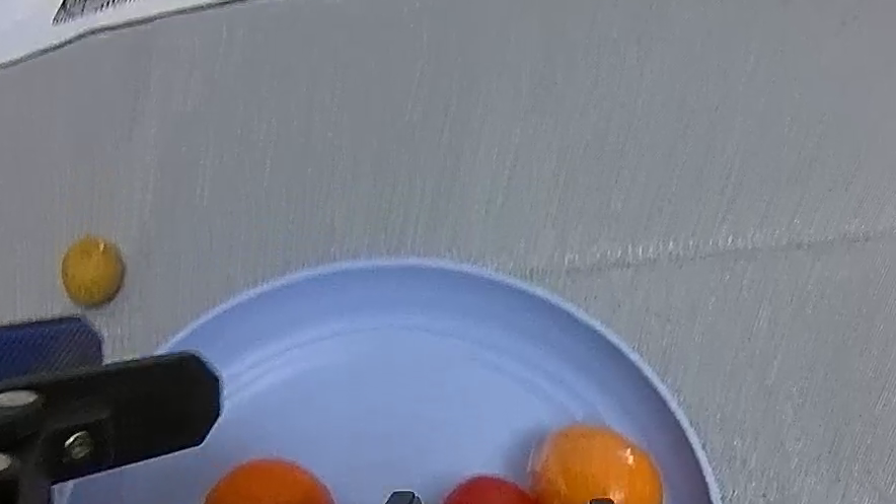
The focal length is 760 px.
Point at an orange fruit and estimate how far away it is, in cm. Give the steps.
Location: (581, 463)
Edge pixels: (531, 488), (661, 480)
Apparent span = sqrt((661 - 531)^2 + (488 - 480)^2) = 130 px
Physical span ≈ 3.6 cm
Distance from the camera = focal length * physical span / apparent span = 760 * 3.6 / 130 = 21.0 cm
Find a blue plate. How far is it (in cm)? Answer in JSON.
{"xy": [389, 376], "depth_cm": 25.4}
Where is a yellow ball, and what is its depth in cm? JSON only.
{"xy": [91, 267], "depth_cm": 27.5}
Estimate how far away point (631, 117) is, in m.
0.321
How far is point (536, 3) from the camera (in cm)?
36.5
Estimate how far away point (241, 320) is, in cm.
24.9
